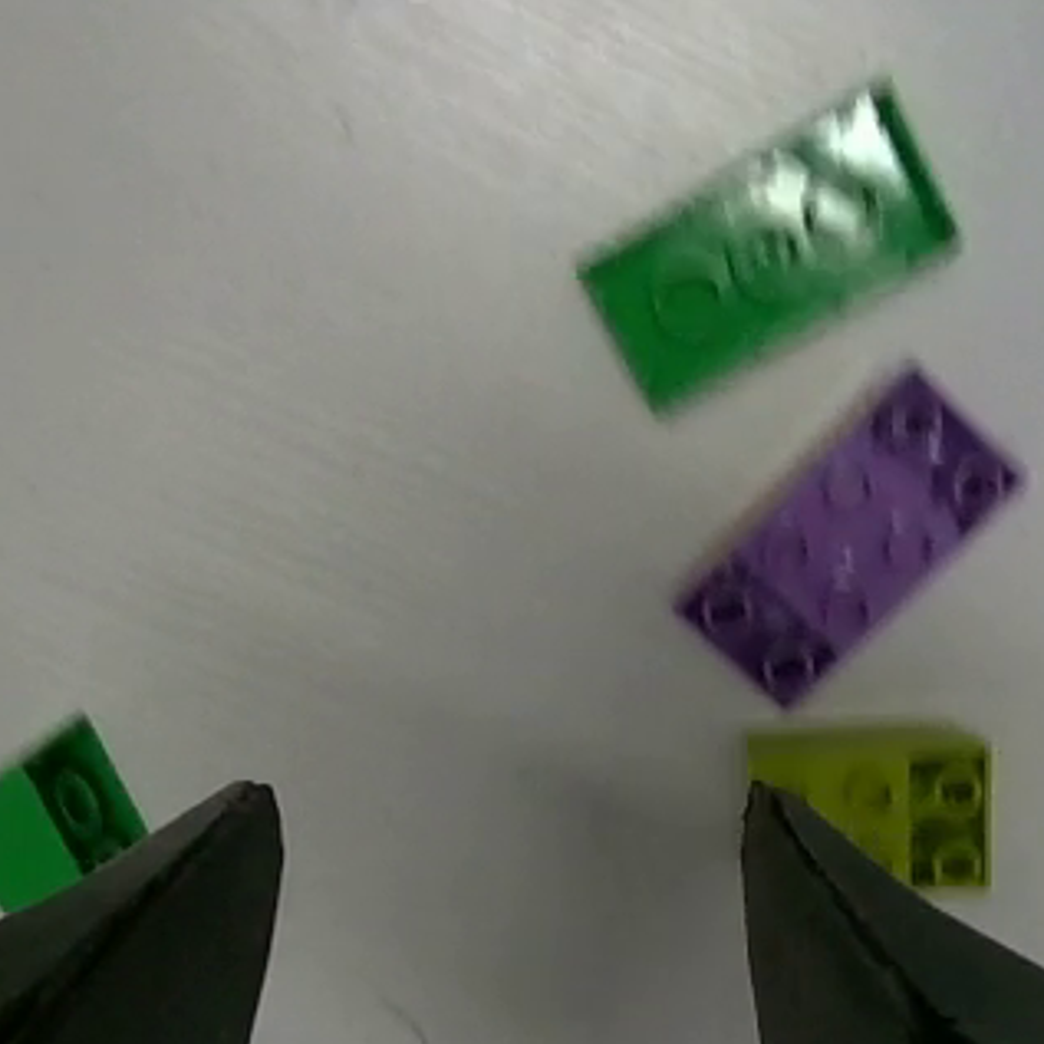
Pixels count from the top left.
Reading the picture as a north-up map, is the green lego seen at column 831, row 212 further north than the purple lego seen at column 867, row 525?
yes

Cropping slivers off the image's upper edge, which object is lost sooner, the green lego seen at column 831, row 212 or the purple lego seen at column 867, row 525?
the green lego

Moving sideways at a steady speed, the purple lego seen at column 867, row 525 would exit the picture quickest by heading which way, left or right?
right

